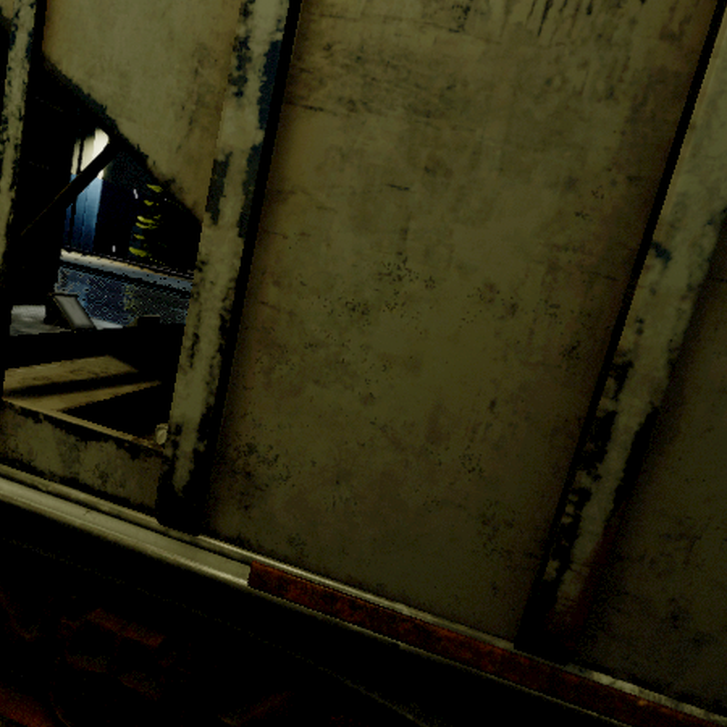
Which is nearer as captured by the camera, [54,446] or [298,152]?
[298,152]

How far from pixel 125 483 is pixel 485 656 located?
4.11ft

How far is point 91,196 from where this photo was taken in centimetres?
3447

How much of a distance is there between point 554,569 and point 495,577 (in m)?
0.19

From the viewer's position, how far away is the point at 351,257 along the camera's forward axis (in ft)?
4.86

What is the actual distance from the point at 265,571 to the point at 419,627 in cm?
50

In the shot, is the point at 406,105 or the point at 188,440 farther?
the point at 188,440

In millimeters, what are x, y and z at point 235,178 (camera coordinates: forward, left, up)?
(1432, 364, 517)

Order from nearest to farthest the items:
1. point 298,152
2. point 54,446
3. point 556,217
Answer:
point 556,217 < point 298,152 < point 54,446

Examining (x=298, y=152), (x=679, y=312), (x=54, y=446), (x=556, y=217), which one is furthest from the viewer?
(x=54, y=446)

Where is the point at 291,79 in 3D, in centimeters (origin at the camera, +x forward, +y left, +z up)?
(145, 21, 80)

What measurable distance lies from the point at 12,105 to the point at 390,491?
1.68 metres

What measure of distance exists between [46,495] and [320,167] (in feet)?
4.79

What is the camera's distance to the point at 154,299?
20742 millimetres

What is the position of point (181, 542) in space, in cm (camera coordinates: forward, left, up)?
(169, 61, -59)

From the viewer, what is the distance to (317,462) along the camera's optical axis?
1570mm

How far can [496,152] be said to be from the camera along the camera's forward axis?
138 centimetres

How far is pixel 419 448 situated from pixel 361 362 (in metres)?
0.30

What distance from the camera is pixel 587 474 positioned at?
4.46 feet

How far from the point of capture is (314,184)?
4.84 ft

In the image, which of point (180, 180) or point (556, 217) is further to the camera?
point (180, 180)

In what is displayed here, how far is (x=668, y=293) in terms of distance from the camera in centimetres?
128

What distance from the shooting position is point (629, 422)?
133 centimetres
